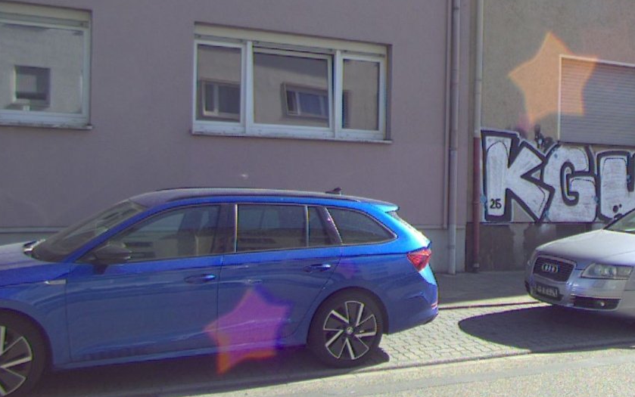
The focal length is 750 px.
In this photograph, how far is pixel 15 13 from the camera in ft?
32.5

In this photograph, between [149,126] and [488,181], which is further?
[488,181]

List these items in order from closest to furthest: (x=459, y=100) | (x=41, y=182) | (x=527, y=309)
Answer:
(x=527, y=309) → (x=41, y=182) → (x=459, y=100)

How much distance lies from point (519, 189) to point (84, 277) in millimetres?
8200

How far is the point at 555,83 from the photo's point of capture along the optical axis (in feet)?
40.9

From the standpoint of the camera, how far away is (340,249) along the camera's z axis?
656 centimetres

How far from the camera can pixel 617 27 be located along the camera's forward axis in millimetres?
12864

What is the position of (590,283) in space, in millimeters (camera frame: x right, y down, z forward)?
(2918, 886, 7626)

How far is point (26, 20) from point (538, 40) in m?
7.70

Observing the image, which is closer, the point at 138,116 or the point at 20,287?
the point at 20,287

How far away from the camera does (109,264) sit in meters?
5.84

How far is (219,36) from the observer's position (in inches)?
423

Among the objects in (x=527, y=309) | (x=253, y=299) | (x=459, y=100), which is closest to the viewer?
(x=253, y=299)

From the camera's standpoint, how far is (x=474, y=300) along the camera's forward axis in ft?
30.1

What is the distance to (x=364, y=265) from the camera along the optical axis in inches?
257

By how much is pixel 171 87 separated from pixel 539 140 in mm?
6048

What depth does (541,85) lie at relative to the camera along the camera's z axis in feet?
40.4

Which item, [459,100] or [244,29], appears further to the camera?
[459,100]

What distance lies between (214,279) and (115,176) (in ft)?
14.7

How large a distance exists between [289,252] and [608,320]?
3983 mm

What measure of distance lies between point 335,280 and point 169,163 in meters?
4.61

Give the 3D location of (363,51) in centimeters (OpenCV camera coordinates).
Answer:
(74, -217, 1140)

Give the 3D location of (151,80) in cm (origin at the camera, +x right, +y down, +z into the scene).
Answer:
(-212, -149, 1024)
